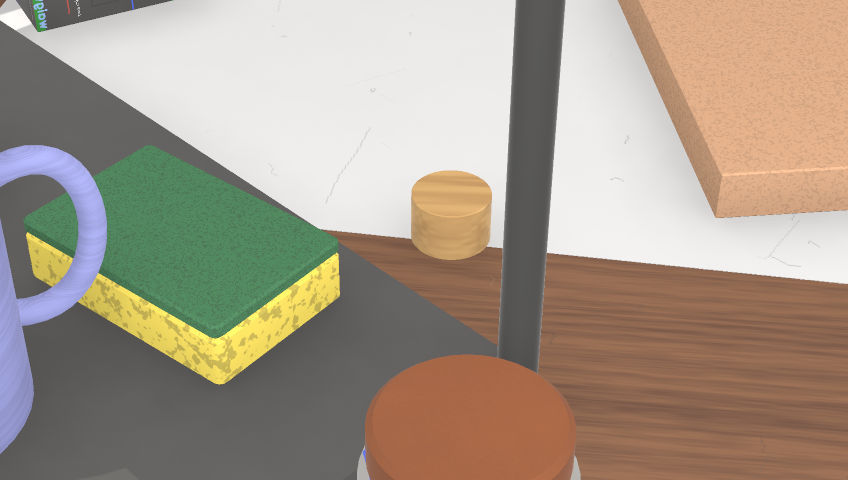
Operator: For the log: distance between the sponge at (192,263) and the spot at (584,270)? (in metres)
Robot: 0.168 metres.
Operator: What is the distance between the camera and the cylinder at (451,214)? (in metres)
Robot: 0.615 metres.
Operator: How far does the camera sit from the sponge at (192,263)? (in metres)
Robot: 0.551 metres.
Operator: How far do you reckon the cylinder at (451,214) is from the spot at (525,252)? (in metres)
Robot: 0.104 metres.
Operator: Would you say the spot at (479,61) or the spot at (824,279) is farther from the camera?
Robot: The spot at (479,61).
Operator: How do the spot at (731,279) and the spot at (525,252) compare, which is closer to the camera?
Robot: The spot at (525,252).
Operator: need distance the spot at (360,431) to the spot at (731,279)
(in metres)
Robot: 0.184 metres.
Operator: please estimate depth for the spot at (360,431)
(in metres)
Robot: 0.523 metres.
